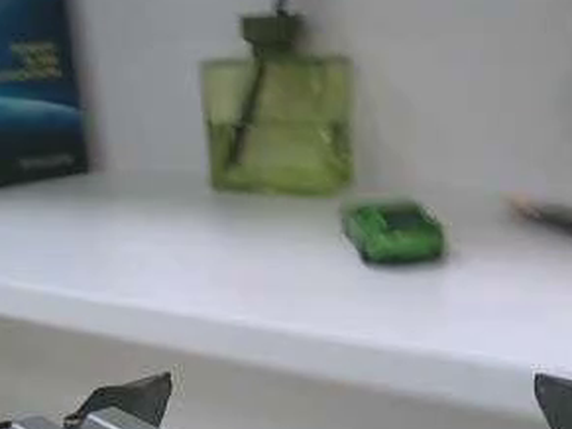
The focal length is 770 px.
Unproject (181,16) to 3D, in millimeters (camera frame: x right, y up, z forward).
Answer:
(-76, 145, 568)

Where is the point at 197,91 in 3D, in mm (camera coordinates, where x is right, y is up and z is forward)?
(-66, 92, 579)

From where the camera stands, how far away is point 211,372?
0.601 meters

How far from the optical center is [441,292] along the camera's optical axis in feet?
1.031

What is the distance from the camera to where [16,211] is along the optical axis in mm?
511

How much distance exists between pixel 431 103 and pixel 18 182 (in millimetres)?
319

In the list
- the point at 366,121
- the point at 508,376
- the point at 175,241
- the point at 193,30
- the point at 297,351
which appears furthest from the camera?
the point at 193,30

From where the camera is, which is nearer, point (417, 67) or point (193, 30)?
point (417, 67)

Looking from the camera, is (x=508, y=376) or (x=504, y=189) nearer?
(x=508, y=376)

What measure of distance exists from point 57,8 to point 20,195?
0.152 metres

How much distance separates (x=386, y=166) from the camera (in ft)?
1.695

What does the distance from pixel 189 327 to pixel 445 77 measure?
255 millimetres

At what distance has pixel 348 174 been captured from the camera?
0.513m

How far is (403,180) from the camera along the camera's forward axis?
0.514 metres

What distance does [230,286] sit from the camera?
0.342 meters

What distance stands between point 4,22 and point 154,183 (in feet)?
0.542

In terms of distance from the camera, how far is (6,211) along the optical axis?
20.20 inches
